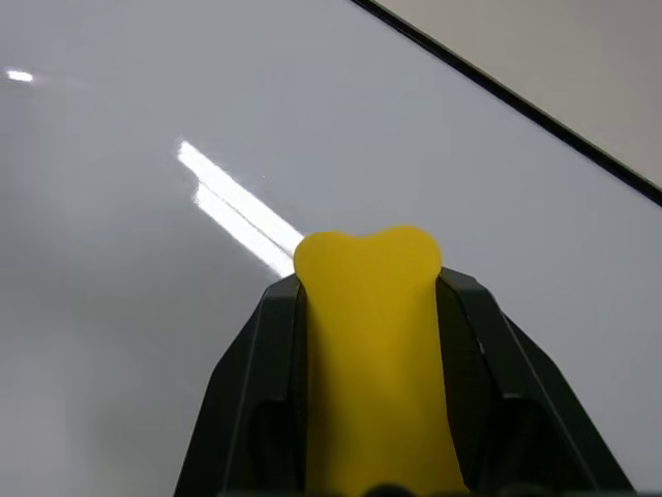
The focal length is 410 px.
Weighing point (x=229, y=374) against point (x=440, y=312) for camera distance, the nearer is point (x=229, y=374).
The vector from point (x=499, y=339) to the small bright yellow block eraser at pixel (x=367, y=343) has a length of 1 inch.
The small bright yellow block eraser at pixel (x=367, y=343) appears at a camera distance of 3 inches.
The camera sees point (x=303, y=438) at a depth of 3 inches.
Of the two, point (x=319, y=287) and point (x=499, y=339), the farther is point (x=319, y=287).
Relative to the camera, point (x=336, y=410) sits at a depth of 3 inches.
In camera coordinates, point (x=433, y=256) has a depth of 4 inches.
